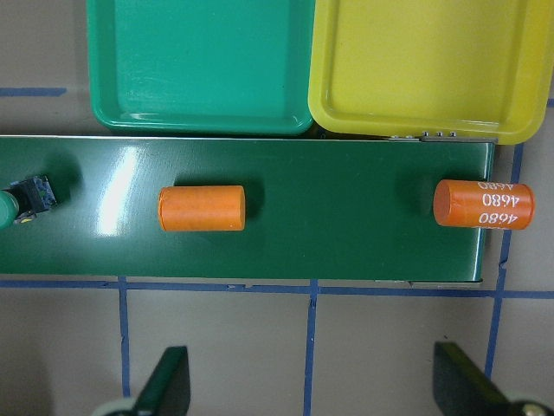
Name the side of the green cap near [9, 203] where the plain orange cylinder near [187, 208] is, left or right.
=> Right.
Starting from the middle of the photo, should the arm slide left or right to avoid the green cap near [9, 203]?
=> Right.
